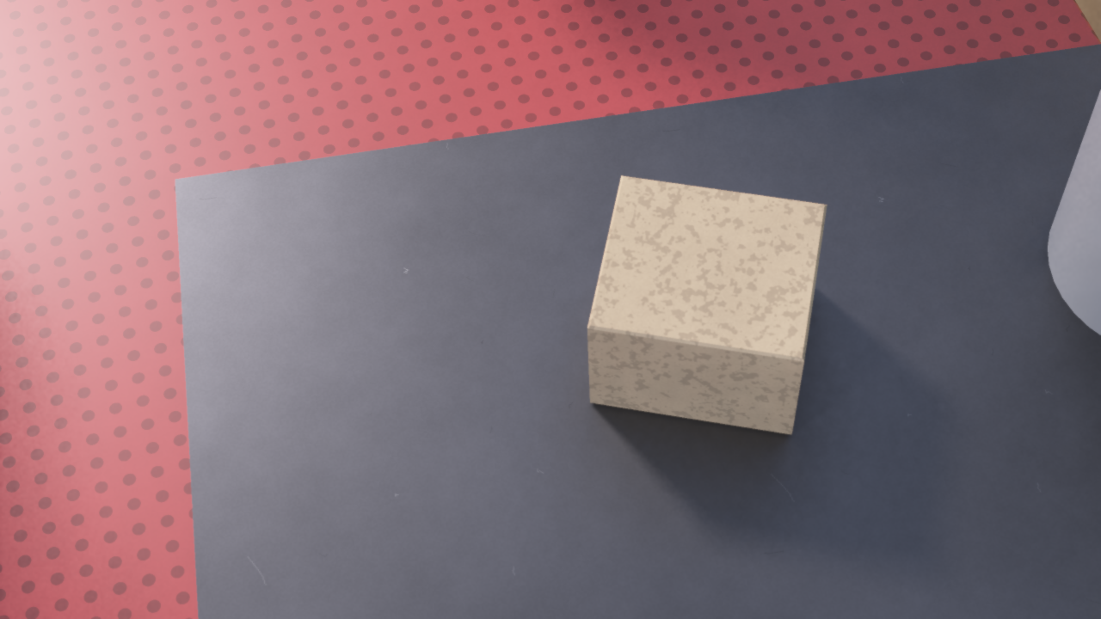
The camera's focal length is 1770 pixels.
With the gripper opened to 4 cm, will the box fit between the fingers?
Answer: no
